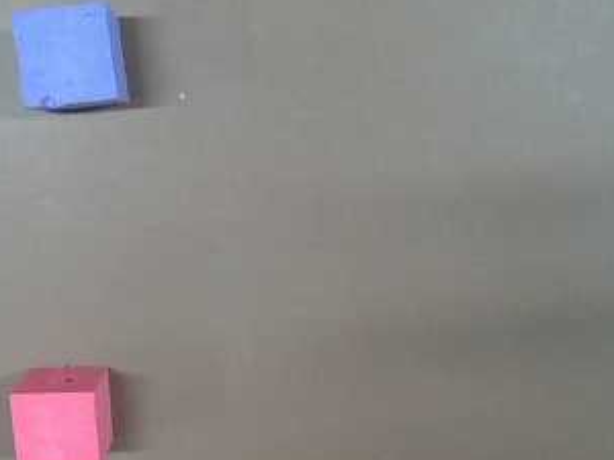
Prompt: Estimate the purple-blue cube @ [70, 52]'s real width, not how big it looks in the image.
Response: 6.7 centimeters

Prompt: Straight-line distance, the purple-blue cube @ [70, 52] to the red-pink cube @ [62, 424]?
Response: 24.8 centimeters

